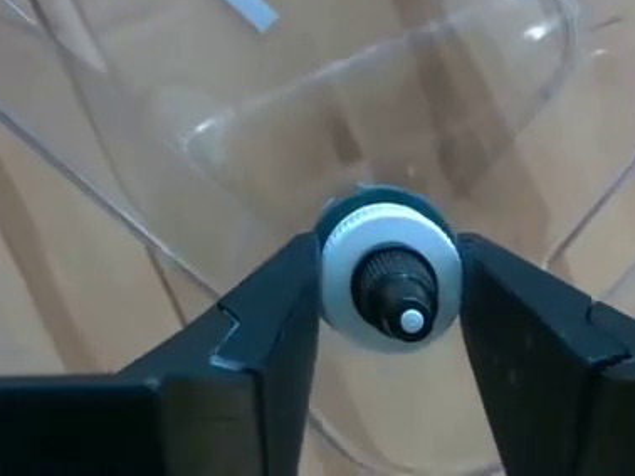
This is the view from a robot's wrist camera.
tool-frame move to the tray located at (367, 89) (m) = 0.003 to the left / 0.012 up / 0.110 forward
